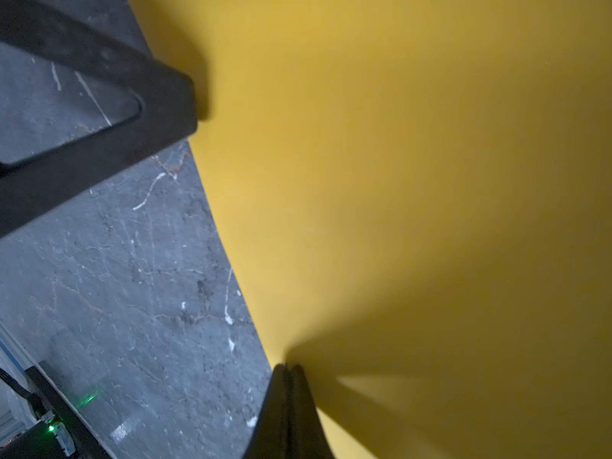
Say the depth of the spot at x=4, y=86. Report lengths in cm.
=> 14.5 cm
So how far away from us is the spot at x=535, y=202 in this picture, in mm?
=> 52 mm
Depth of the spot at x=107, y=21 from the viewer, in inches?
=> 3.6 in
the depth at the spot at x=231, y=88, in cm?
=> 7.4 cm
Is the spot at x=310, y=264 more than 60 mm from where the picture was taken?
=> yep
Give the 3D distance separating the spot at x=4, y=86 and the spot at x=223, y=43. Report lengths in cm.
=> 18.0 cm
